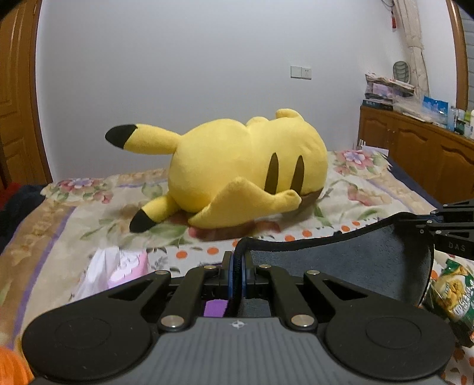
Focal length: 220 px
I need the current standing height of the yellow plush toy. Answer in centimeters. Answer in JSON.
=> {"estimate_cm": 21.5}
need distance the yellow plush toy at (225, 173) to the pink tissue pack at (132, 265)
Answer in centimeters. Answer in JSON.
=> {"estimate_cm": 24.8}
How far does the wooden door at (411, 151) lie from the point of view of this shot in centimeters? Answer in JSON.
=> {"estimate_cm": 112.3}
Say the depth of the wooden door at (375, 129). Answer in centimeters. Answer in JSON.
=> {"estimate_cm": 143.9}
